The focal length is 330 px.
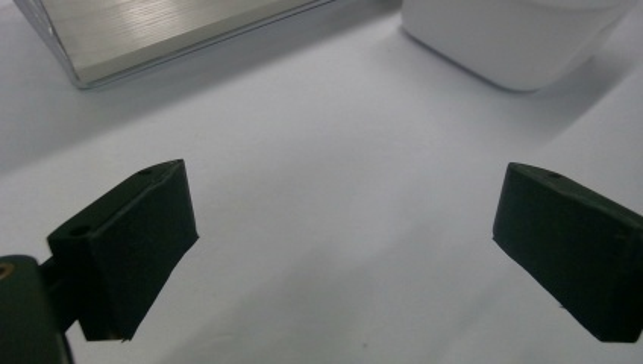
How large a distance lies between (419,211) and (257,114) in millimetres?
106

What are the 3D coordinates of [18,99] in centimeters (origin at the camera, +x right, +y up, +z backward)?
(-18.4, 5.1, -19.9)

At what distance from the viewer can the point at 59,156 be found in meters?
0.17

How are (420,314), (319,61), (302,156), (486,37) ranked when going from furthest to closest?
(319,61) > (486,37) > (302,156) > (420,314)

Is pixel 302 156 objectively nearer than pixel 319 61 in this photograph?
Yes

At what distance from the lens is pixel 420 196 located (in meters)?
0.16

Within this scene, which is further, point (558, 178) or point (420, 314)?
point (420, 314)

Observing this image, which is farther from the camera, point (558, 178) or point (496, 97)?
point (496, 97)

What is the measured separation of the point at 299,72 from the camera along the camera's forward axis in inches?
8.47

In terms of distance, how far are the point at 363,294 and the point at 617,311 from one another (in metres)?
0.08

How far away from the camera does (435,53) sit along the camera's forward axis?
0.747 feet

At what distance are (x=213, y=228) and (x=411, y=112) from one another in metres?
0.13

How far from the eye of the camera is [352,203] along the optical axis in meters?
0.15

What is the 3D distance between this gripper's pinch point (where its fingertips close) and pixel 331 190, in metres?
0.05

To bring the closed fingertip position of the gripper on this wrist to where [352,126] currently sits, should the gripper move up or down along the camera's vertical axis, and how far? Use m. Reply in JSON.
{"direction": "up", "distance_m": 0.033}

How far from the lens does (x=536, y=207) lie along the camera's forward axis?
3.25 inches

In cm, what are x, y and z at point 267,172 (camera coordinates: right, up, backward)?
(-2.7, 0.5, -16.7)

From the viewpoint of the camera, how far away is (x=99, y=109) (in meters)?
0.19

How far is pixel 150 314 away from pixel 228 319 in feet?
0.10

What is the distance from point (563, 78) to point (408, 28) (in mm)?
106

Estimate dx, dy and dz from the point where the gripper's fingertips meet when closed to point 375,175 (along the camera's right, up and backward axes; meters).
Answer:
(0.017, 0.006, -0.054)

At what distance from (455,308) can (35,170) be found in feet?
0.69

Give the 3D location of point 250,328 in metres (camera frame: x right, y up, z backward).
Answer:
(-0.026, -0.054, -0.122)

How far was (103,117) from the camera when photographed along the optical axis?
0.624 feet

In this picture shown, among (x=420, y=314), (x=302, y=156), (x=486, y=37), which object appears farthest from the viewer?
(x=486, y=37)

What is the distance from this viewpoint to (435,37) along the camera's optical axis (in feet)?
0.73

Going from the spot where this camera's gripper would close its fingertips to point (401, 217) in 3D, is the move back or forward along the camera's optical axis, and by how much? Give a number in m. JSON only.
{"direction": "forward", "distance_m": 0.039}
